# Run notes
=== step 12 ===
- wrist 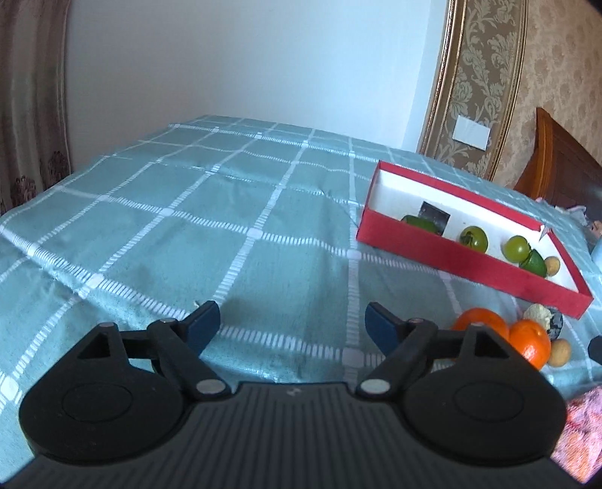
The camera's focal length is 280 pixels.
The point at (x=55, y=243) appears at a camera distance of 176 millimetres.
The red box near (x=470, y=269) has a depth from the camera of 219 millimetres.
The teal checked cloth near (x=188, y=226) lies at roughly 231 millimetres from the camera.
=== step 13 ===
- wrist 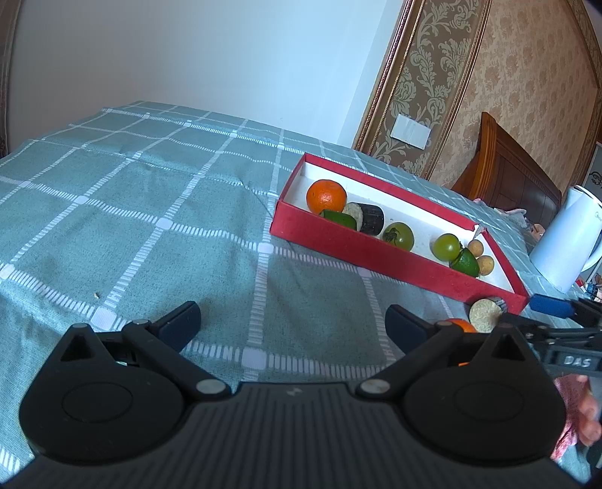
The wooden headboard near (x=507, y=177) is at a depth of 1108 millimetres.
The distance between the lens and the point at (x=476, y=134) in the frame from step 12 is 783 millimetres.
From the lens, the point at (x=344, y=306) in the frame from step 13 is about 196 millimetres away.
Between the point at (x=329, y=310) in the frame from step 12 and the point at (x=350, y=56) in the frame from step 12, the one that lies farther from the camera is the point at (x=350, y=56) in the frame from step 12.
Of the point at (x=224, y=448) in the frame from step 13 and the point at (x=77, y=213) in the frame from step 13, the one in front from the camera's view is the point at (x=224, y=448) in the frame from step 13.
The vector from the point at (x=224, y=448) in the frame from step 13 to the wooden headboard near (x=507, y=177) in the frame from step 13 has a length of 1580 millimetres.
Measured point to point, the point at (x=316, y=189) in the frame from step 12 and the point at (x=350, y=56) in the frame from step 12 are 638 millimetres apart.
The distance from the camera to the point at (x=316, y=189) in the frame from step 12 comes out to 334 millimetres.
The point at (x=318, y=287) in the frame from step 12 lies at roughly 194 millimetres from the camera.
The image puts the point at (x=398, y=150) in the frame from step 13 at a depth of 912 millimetres.
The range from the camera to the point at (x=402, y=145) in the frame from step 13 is 903 millimetres.
